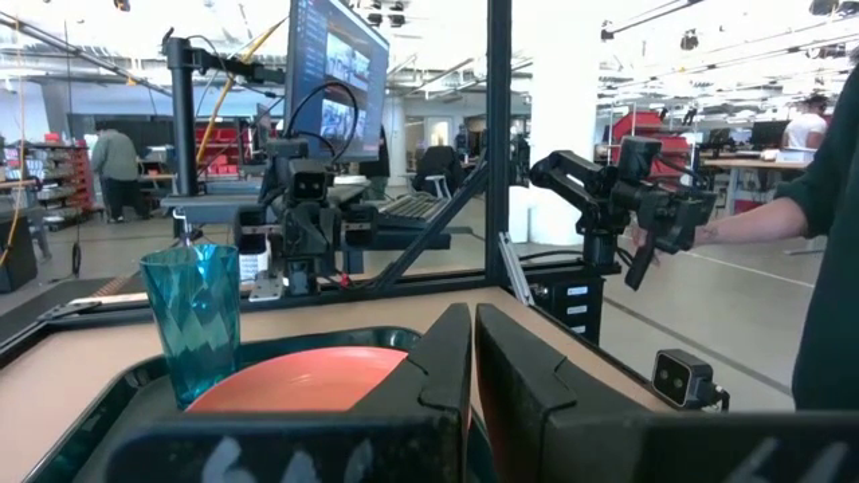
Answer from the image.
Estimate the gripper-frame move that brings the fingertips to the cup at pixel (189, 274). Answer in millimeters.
It's 252 millimeters to the left, 116 millimeters down and 294 millimeters forward in the gripper's frame.
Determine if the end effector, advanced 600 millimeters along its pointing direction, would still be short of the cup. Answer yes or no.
no
